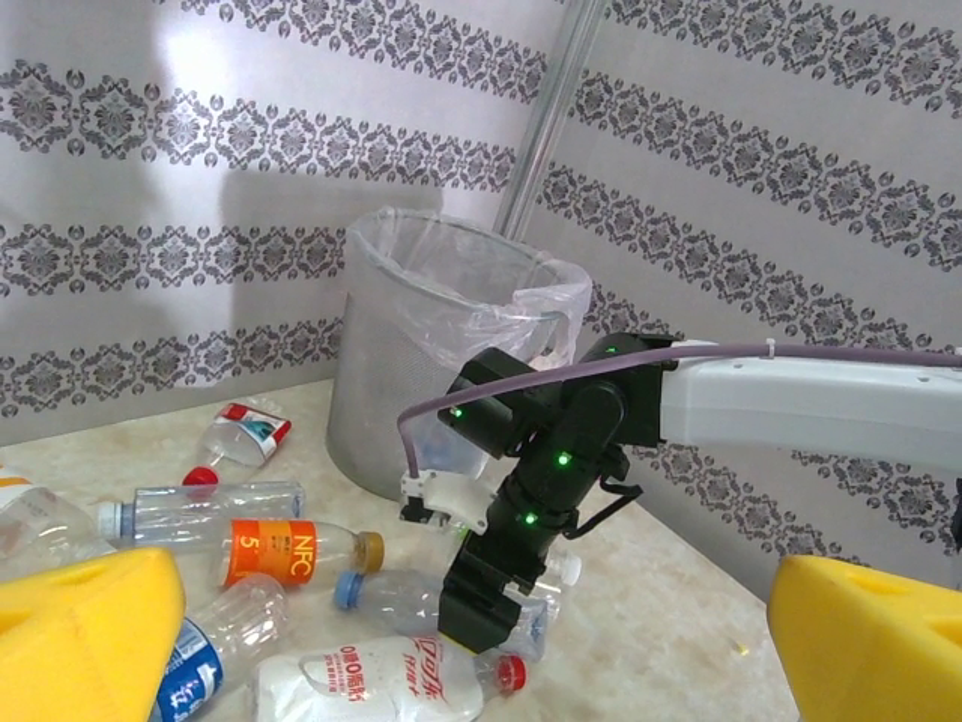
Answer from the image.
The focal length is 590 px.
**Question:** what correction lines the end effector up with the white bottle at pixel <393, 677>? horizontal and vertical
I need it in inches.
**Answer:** 2.6 left, 14.1 down

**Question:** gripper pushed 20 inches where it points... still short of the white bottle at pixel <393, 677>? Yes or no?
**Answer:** no

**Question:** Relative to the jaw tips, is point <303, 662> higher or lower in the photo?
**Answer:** lower

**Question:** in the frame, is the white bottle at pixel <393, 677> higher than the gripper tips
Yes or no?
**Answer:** no

